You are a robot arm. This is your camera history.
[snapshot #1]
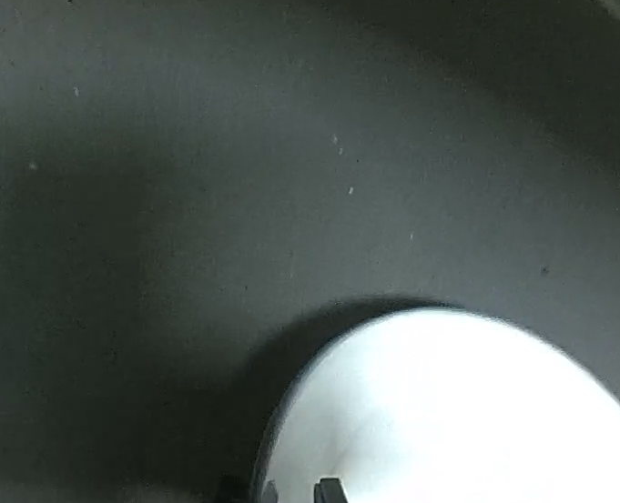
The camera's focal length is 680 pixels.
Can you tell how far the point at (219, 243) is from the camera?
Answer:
20 centimeters
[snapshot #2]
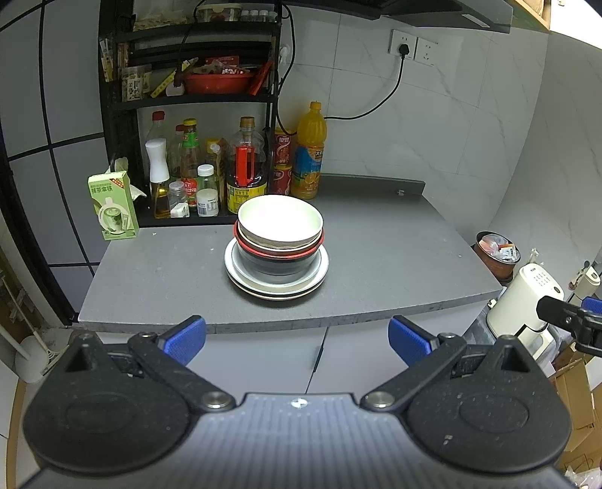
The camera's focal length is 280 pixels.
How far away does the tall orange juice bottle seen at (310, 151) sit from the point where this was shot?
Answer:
72 centimeters
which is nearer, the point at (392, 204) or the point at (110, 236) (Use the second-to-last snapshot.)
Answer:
the point at (110, 236)
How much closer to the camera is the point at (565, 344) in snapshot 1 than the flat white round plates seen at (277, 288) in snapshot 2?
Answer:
21 centimeters
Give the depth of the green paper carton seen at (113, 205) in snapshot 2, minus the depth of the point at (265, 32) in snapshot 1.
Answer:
30 centimeters
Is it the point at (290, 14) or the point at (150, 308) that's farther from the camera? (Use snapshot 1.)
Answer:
the point at (290, 14)
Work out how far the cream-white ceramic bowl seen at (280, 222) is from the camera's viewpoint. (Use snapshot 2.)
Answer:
48 centimeters
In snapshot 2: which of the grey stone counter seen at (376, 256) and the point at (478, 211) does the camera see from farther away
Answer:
the point at (478, 211)
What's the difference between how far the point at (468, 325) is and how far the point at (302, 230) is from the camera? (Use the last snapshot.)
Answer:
22 centimeters
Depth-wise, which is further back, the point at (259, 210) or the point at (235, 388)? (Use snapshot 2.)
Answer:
the point at (235, 388)
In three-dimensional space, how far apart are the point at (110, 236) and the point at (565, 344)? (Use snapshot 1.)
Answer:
19 centimeters
